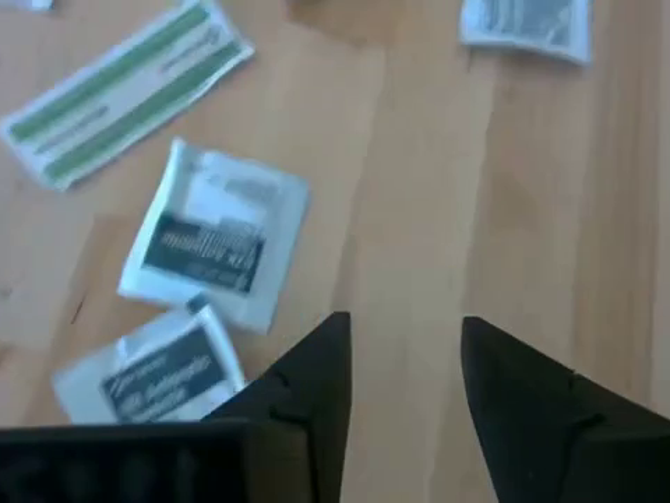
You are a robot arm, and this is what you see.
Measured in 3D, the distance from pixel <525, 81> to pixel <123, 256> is 169 mm.
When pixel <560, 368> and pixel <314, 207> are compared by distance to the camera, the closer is pixel <560, 368>.
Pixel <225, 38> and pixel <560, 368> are 166 mm apart.
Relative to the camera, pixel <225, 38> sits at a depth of 178 mm.
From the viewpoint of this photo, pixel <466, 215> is 169 mm away.
